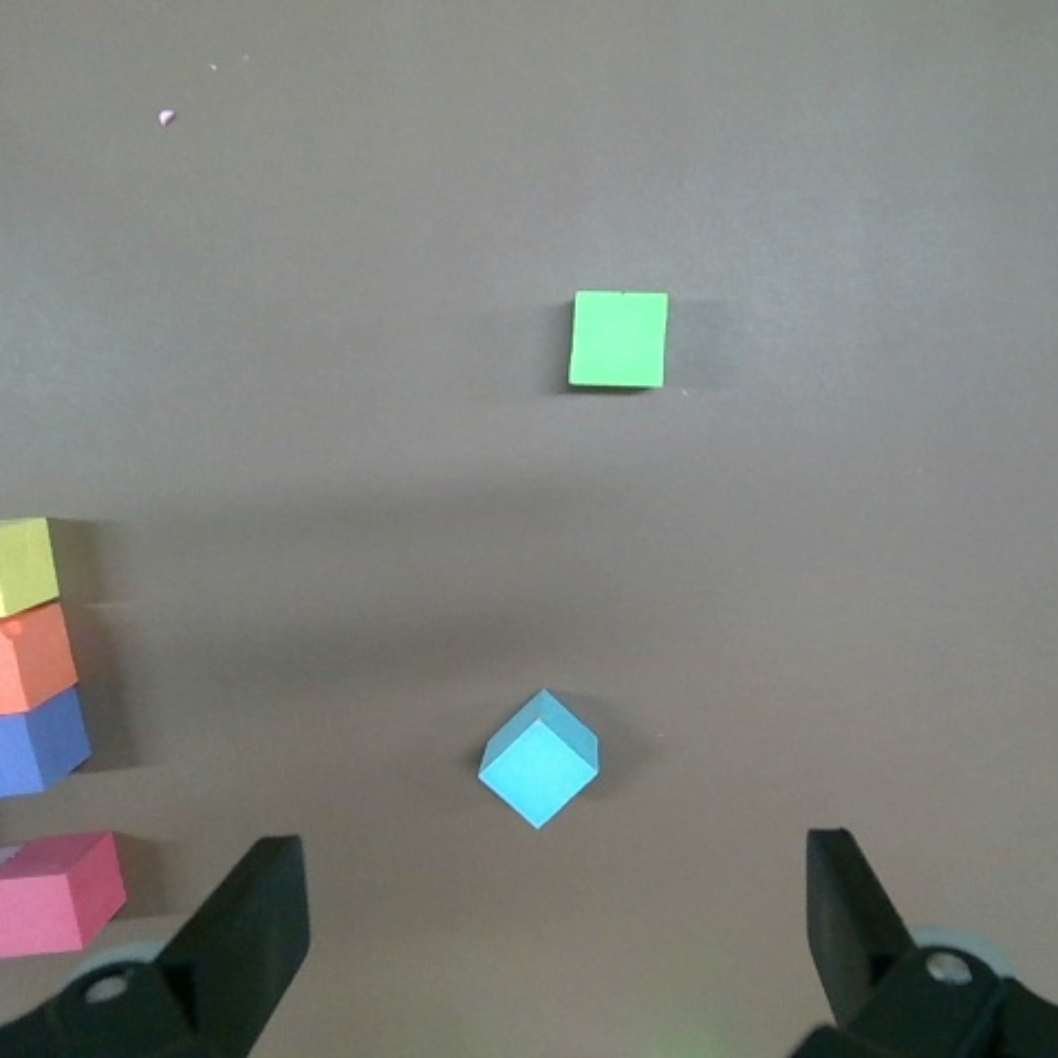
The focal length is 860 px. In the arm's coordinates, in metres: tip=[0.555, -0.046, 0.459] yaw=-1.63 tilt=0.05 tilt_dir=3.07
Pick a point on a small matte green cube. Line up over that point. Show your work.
Small matte green cube: at (618, 329)
Where the gripper would land: (594, 508)
Error right in the image ≈ 0.017 m
Error up in the image ≈ 0.122 m
Image right, in the arm's axes = (cos(yaw), sin(yaw)) = (cos(-1.63), sin(-1.63)) = (-0.059, -0.998)
Image up, in the arm's axes = (-sin(yaw), cos(yaw)) = (0.998, -0.059)
Move = error right * image right + error up * image up = 0.017 * (-0.059, -0.998) + 0.122 * (0.998, -0.059) = (0.121, -0.024) m
Target = tip + move = (0.555, -0.046) + (0.121, -0.024) = (0.676, -0.070) m
Distance to move = sqrt(0.121^2 + (-0.024)^2) = 0.123 m
Lined up already (within 0.02 m)? 0.123 >= 0.02, so no
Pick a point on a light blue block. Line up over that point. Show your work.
Light blue block: at (545, 754)
Where the gripper would land: (594, 508)
Error right in the image ≈ -0.036 m
Error up in the image ≈ -0.163 m
Image right, in the arm's axes = (cos(yaw), sin(yaw)) = (cos(-1.63), sin(-1.63)) = (-0.059, -0.998)
Image up, in the arm's axes = (-sin(yaw), cos(yaw)) = (0.998, -0.059)
Move = error right * image right + error up * image up = -0.036 * (-0.059, -0.998) + (-0.163) * (0.998, -0.059) = (-0.161, 0.046) m
Target = tip + move = (0.555, -0.046) + (-0.161, 0.046) = (0.394, 0.000) m
Distance to move = sqrt((-0.161)^2 + 0.046^2) = 0.167 m
Lined up already (within 0.02 m)? 0.167 >= 0.02, so no
